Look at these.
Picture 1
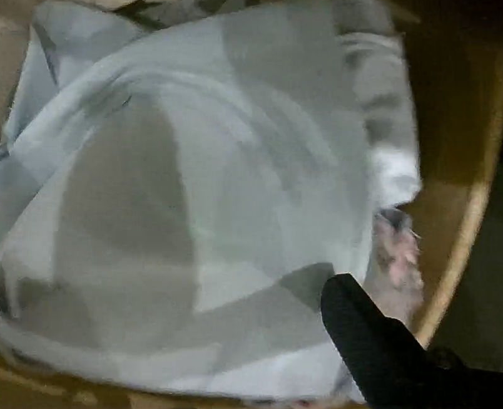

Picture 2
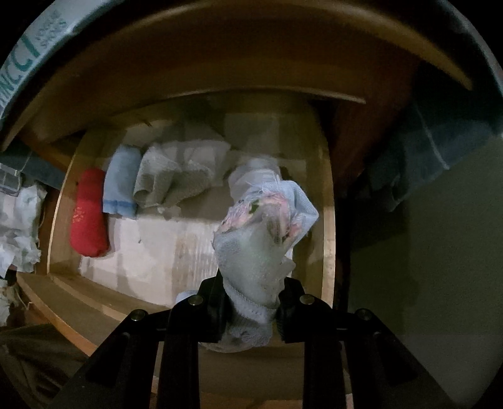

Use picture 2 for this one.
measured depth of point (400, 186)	5 inches
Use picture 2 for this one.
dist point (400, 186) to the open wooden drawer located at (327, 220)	3 inches
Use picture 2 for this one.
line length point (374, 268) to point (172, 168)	12 inches
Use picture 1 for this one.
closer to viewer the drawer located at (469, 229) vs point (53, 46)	point (53, 46)
